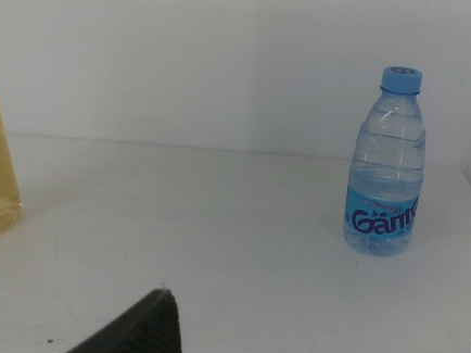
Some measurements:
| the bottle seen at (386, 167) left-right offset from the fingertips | Right: 62 mm. |
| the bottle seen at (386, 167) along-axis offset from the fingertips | 290 mm. |
